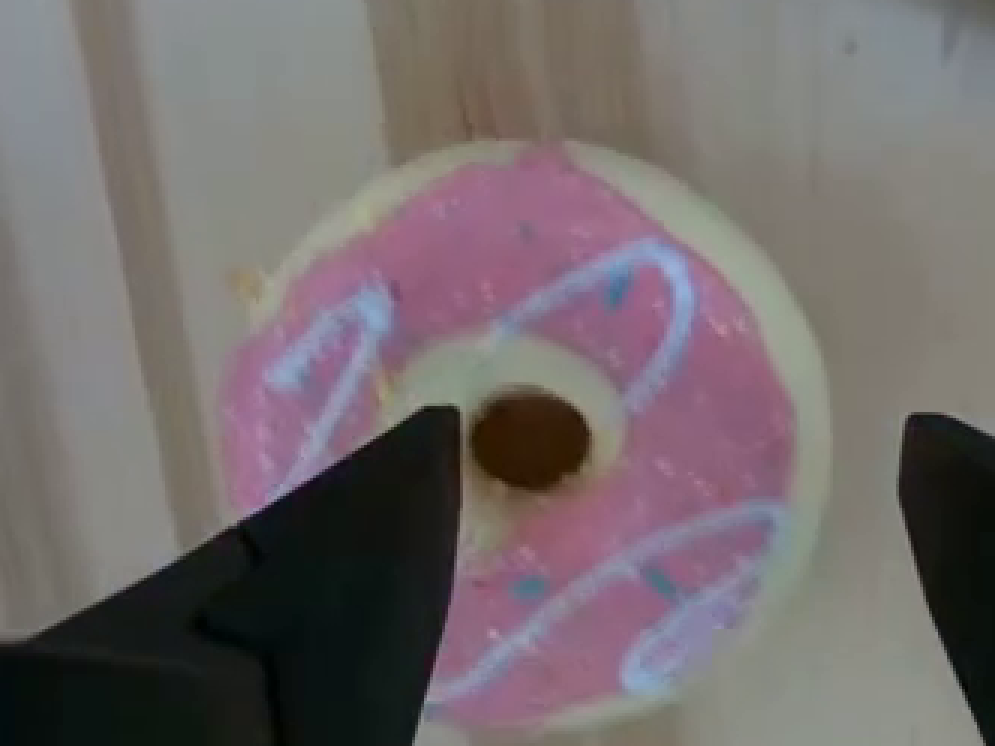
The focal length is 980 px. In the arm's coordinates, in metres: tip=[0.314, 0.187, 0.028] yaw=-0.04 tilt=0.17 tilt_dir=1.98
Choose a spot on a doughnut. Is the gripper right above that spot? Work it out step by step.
Doughnut: pixel (527, 290)
Where the gripper would land: (685, 414)
Error right in the image ≈ -0.020 m
Error up in the image ≈ 0.016 m
Image right, in the arm's axes = (cos(yaw), sin(yaw)) = (cos(-0.04), sin(-0.04)) = (0.999, -0.040)
Image up, in the arm's axes = (-sin(yaw), cos(yaw)) = (0.040, 0.999)
Move = error right × image right + error up × image up = -0.020 × (0.999, -0.040) + 0.016 × (0.040, 0.999) = (-0.019, 0.017) m
Target = tip + move = (0.314, 0.187) + (-0.019, 0.017) = (0.295, 0.204) m
Distance to move = √((-0.019)² + 0.017²) = 0.025 m
Lined up (within 0.02 m)? 0.025 ≥ 0.02, so no
